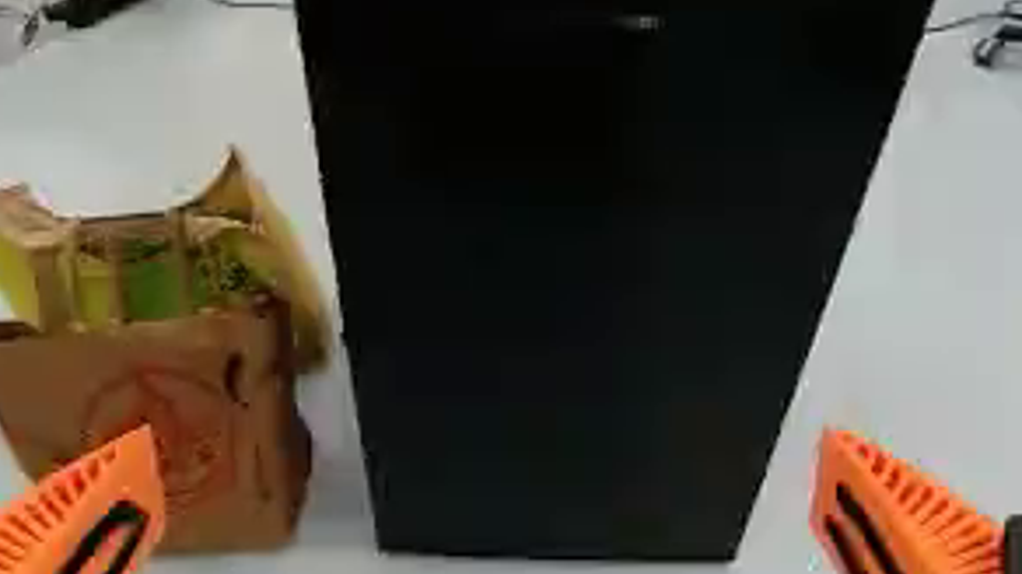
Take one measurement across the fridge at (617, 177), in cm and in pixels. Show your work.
Physical size ~ 44.6 cm
Edges: (319, 172), (869, 183)
Apparent size = sqrt((869 - 319)**2 + (183 - 172)**2) = 550 px
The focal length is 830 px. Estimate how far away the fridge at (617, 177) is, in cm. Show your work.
Depth = focal length * physical size / apparent size = 830 * 44.6 / 550 = 67.3 cm
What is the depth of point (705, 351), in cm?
80.1
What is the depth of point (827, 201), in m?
0.684
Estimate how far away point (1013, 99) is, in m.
1.898
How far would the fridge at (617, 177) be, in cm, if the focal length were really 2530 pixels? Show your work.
Depth = focal length * physical size / apparent size = 2530 * 44.6 / 550 = 205.2 cm
